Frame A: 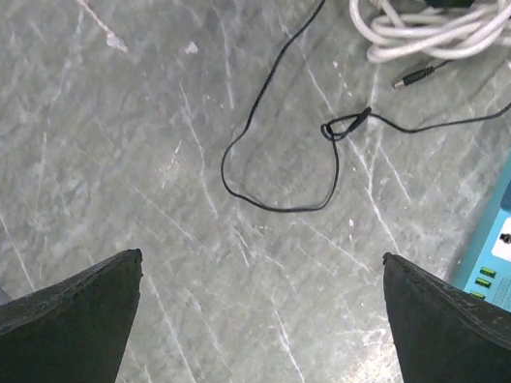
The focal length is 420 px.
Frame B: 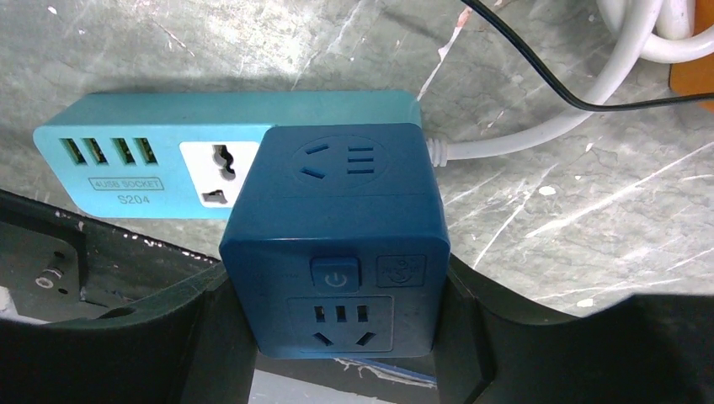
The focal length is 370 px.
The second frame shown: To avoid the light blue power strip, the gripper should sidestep right.
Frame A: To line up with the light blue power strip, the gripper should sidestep right.
